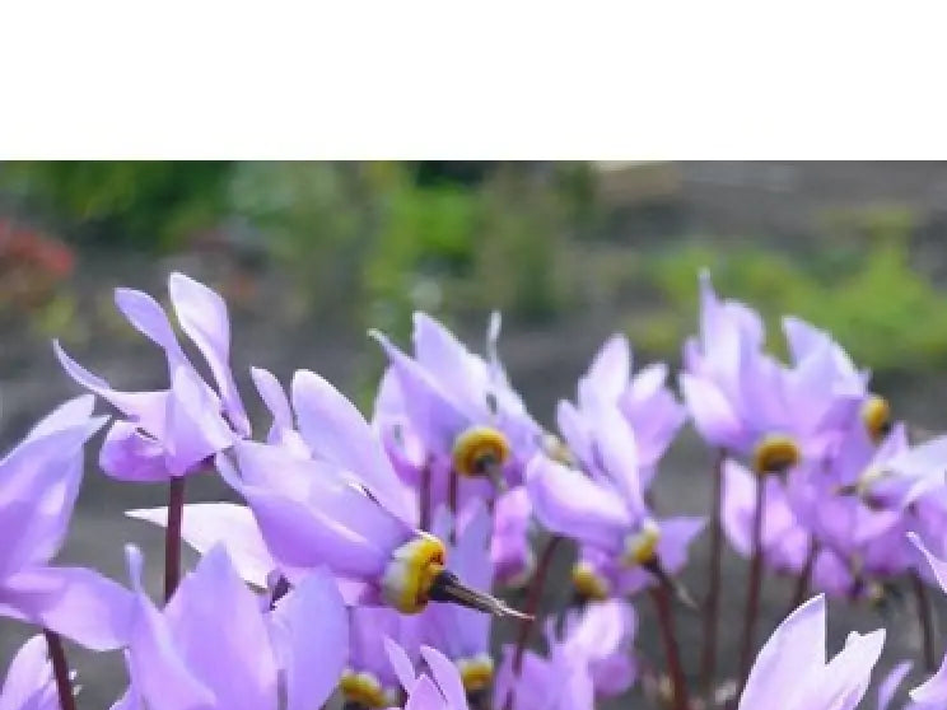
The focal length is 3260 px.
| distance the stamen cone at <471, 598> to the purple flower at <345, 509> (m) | 0.012 |
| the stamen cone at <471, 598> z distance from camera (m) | 0.261 |
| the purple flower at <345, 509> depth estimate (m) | 0.261 |
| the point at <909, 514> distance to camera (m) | 0.362 |
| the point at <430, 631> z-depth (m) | 0.307 |
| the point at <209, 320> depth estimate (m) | 0.282 |
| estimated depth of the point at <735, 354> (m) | 0.362 |
